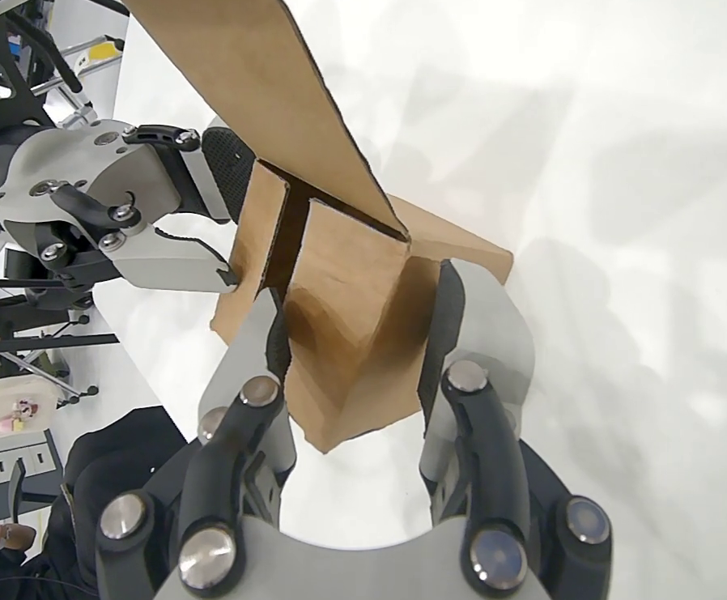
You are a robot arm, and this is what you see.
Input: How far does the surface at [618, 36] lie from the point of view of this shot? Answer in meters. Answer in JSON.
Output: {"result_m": 0.136}
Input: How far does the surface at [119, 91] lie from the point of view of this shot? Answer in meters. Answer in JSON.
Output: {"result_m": 0.436}
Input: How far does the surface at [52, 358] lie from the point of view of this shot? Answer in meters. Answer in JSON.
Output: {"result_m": 2.111}
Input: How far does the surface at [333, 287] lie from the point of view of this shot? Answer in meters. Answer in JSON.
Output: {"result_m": 0.119}
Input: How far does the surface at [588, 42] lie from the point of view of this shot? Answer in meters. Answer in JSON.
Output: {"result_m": 0.144}
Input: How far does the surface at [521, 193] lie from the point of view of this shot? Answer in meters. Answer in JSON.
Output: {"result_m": 0.167}
